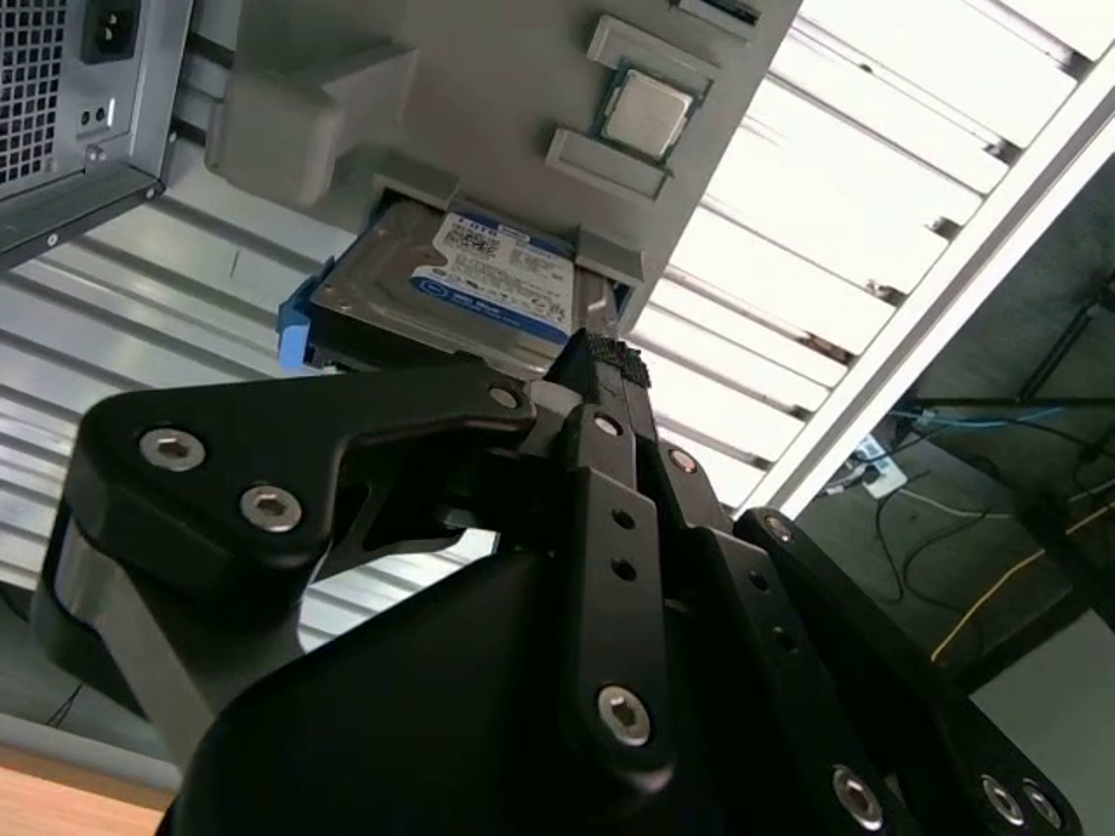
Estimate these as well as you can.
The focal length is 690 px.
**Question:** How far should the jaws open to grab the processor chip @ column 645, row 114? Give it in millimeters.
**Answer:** ~33 mm

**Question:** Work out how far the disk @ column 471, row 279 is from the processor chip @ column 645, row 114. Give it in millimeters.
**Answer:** ~116 mm

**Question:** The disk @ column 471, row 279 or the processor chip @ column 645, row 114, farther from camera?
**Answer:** the processor chip

